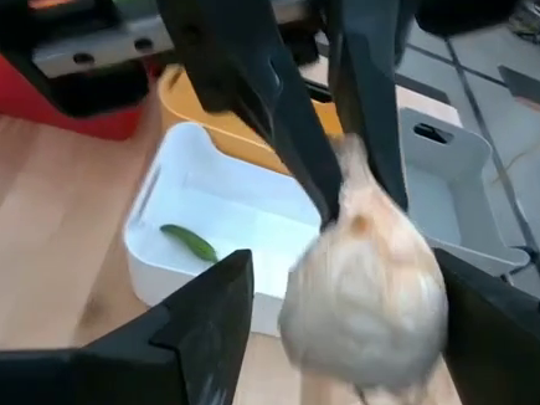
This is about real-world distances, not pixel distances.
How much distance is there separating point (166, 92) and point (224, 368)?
330 mm

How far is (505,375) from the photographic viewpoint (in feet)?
0.218

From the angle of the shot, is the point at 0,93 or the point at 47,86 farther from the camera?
the point at 0,93

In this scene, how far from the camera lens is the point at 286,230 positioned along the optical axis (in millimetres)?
408

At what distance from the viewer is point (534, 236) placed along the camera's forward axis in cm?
199.1

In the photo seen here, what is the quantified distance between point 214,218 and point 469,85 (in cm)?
303.1

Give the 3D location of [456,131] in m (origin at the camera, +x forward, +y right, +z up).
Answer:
(0.503, 0.242, 0.092)

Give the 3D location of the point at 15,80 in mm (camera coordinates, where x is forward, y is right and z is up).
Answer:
(353, -213, 103)

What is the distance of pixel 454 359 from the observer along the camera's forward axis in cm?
8.5

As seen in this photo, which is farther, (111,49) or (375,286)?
(111,49)

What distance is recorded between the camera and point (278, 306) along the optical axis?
298 mm

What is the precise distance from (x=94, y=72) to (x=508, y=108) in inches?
129.83

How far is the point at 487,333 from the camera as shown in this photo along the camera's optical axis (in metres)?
0.072

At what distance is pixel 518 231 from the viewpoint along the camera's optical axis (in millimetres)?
1975

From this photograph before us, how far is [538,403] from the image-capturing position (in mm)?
59

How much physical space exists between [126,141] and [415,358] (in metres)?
0.387
